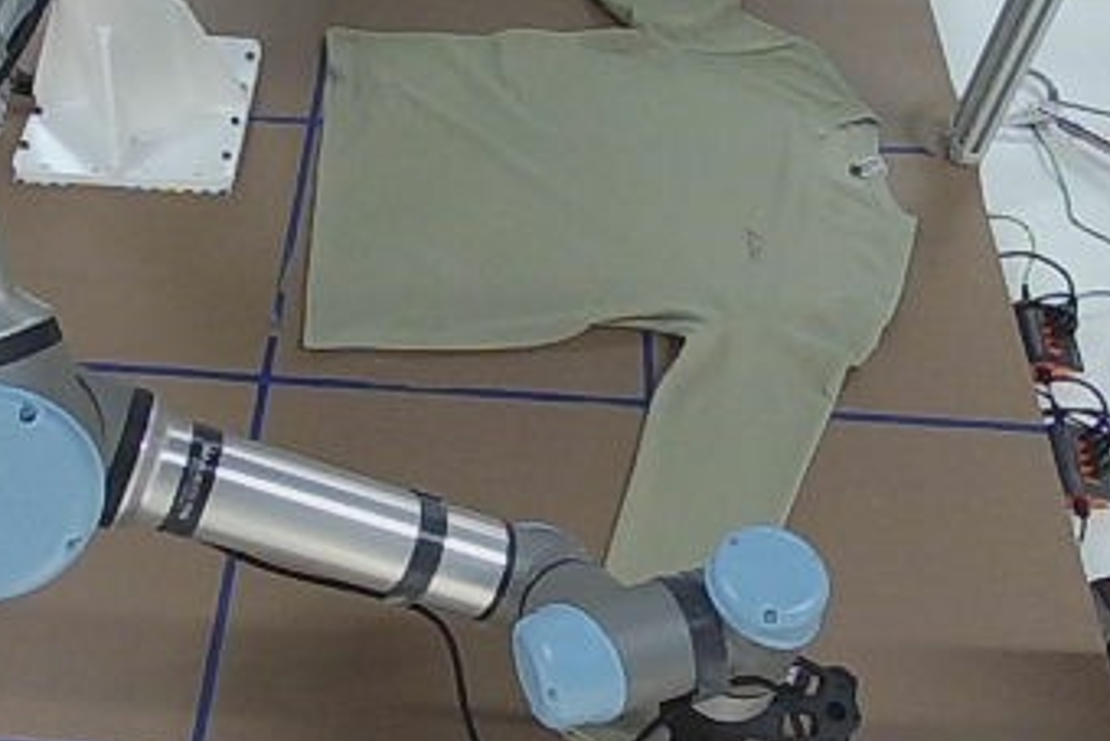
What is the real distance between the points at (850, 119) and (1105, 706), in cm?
75.0
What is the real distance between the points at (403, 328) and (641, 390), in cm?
25.9
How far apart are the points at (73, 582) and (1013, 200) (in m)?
1.25
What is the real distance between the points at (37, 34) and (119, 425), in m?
0.82
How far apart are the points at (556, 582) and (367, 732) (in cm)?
30.9
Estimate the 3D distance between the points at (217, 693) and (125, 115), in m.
0.69
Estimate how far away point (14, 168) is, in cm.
141.6
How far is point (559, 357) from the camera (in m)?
1.27
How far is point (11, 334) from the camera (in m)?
0.60
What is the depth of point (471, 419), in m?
1.22
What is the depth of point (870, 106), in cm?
149.1
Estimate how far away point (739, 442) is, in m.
1.21
